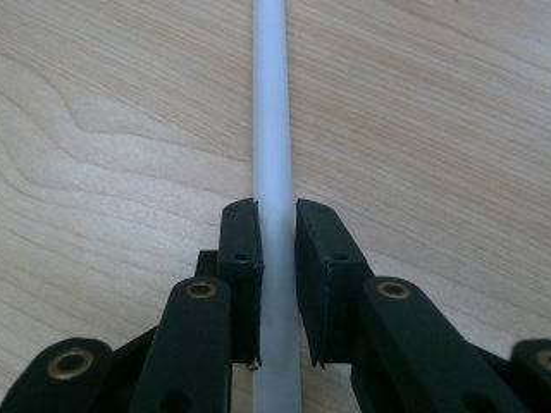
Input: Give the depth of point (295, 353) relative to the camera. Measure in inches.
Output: 3.3 inches
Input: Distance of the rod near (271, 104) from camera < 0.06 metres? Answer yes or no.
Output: no
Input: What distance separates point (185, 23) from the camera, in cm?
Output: 14.4 centimetres
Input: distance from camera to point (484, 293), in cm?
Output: 11.5 centimetres
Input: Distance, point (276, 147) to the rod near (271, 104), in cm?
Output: 1.6 centimetres
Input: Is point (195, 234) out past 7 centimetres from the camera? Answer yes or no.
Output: yes
